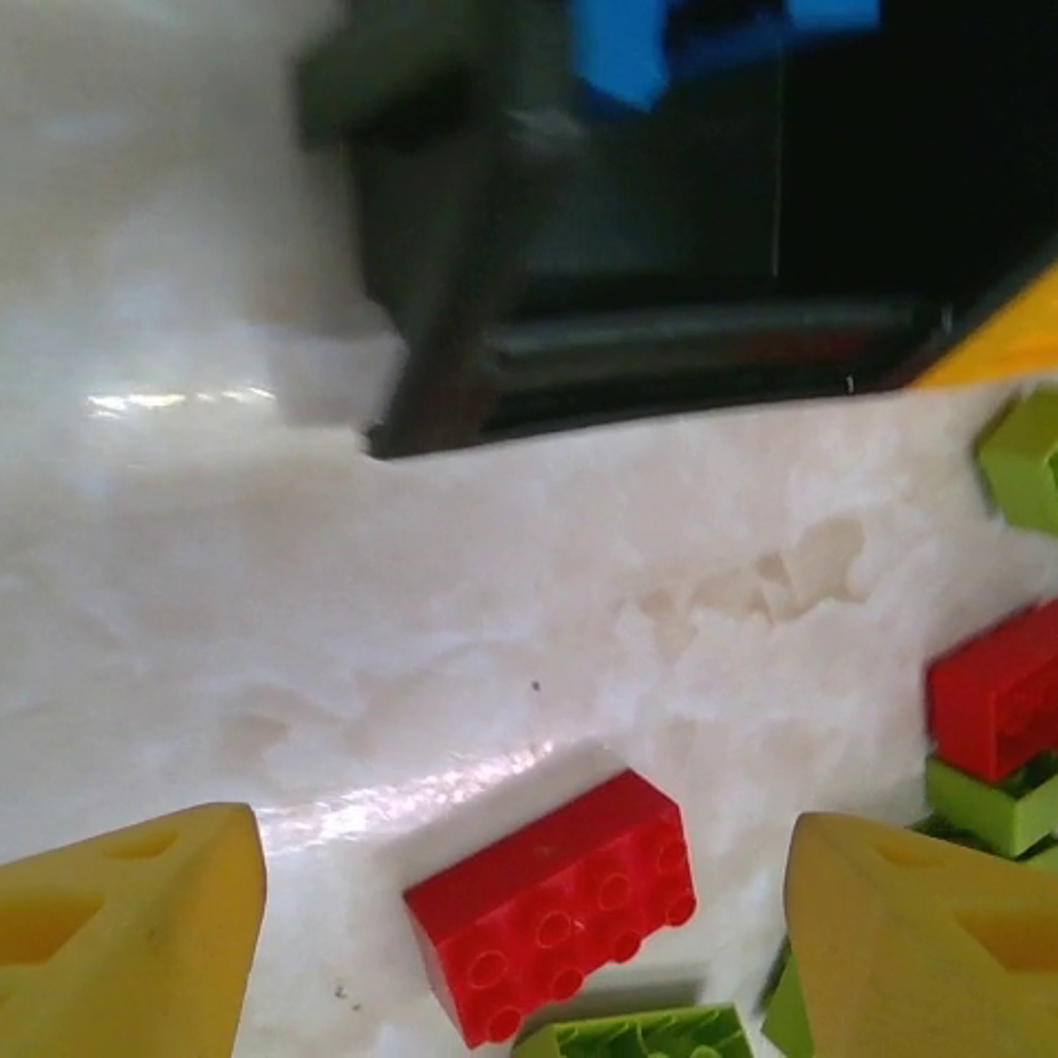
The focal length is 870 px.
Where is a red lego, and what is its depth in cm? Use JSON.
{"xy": [560, 902], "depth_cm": 19.0}
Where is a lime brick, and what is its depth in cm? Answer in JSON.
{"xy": [1050, 457], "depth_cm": 24.3}
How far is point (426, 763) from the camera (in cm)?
18.8
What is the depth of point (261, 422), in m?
0.156
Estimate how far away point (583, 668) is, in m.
0.202
